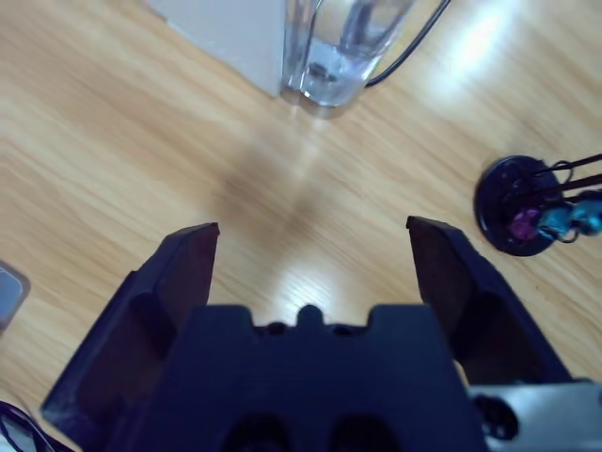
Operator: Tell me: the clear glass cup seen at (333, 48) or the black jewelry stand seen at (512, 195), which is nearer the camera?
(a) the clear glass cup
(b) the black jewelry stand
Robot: (a) the clear glass cup
